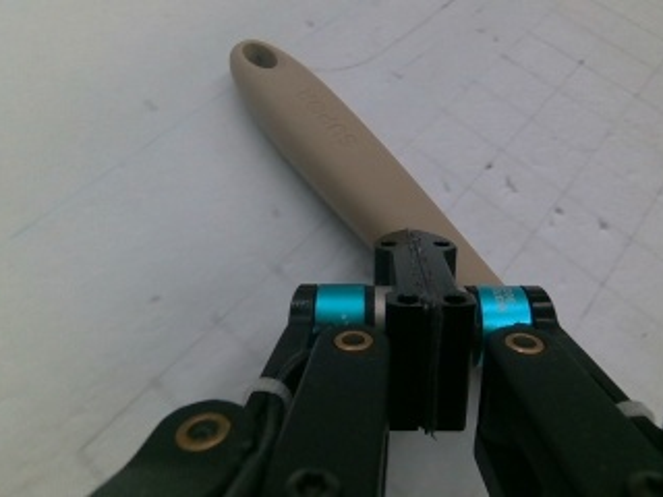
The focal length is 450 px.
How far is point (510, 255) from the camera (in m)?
0.130
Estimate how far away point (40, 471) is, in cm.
9.5
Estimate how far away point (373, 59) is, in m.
0.161
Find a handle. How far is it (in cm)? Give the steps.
Pixel: (340, 158)
Edges: (327, 202), (385, 149)
Span in the image = √((385 − 327)² + (202 − 149)²) = 79 px
Real span ≈ 1.9 cm
Depth = focal length × real span / span in the image = 450 × 1.9 / 79 = 10.8 cm
